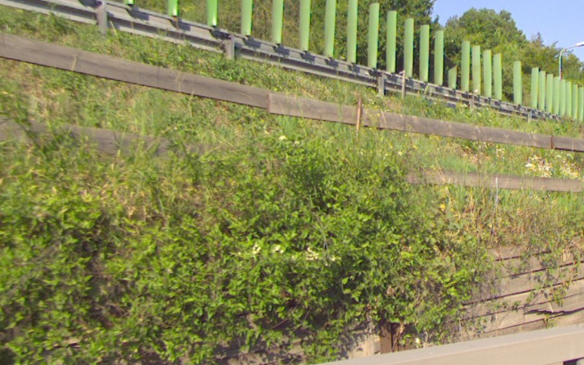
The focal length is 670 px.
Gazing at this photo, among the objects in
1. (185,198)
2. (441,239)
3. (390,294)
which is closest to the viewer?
(185,198)

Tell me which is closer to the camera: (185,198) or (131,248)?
(131,248)

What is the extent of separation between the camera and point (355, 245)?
4383mm

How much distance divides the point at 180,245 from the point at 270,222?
1.95 ft

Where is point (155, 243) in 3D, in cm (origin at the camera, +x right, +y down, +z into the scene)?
(-74, 33, 393)

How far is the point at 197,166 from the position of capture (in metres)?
4.15

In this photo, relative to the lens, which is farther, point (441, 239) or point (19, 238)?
point (441, 239)

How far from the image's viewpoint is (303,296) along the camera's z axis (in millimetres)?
4295

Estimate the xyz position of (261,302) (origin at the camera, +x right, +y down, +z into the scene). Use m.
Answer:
(-0.17, 0.69, 4.08)

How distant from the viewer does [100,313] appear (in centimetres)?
403

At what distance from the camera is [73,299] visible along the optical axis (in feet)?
12.9

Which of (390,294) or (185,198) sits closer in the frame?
(185,198)

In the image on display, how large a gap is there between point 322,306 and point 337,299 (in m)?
0.27

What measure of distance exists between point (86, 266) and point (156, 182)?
0.59m

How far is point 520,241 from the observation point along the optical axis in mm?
6093

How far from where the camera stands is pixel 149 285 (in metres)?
3.84

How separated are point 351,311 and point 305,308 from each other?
0.60m

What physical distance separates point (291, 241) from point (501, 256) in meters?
2.60

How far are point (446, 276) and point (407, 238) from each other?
41 cm

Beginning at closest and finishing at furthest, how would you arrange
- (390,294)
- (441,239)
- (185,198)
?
(185,198) → (390,294) → (441,239)

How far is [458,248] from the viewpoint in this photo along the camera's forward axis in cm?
553

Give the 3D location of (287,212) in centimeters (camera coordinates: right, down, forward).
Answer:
(-2, 19, 448)

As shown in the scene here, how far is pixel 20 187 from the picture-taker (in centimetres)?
373
